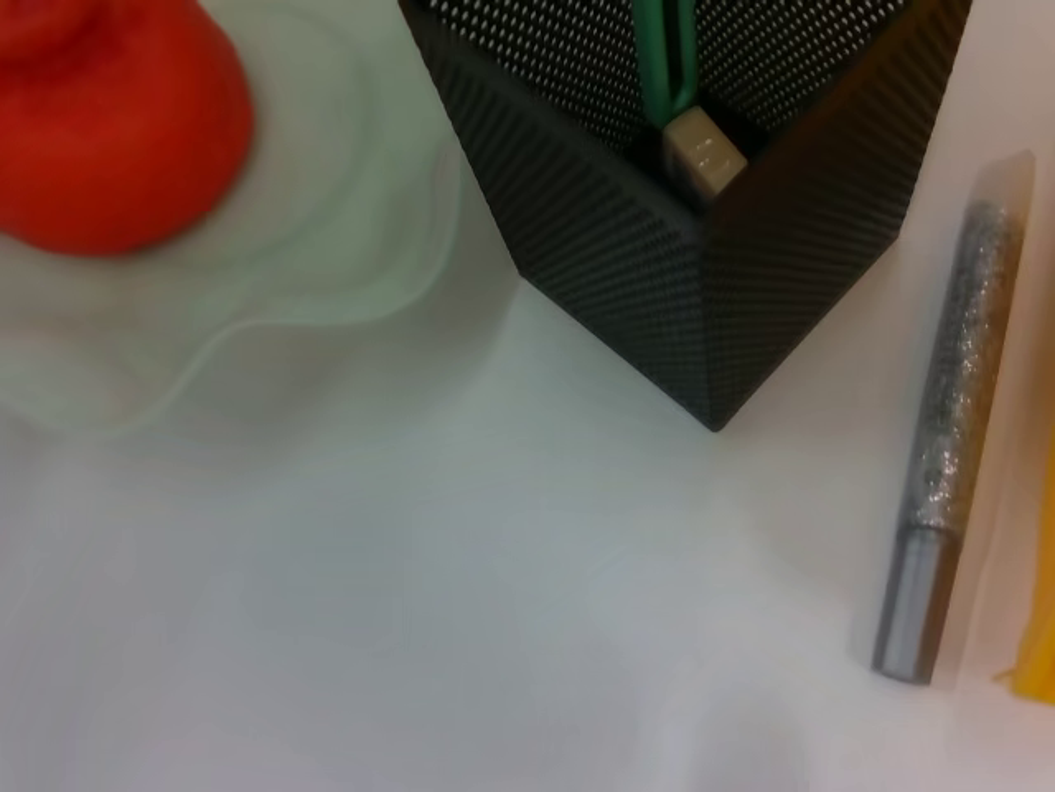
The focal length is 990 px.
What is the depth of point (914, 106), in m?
0.188
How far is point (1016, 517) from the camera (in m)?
0.230
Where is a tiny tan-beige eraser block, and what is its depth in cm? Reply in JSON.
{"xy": [708, 150], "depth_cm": 24.8}
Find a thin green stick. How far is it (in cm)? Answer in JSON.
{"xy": [660, 51], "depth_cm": 22.9}
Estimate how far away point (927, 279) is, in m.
0.253
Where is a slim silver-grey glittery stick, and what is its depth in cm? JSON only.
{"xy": [950, 480], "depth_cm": 22.8}
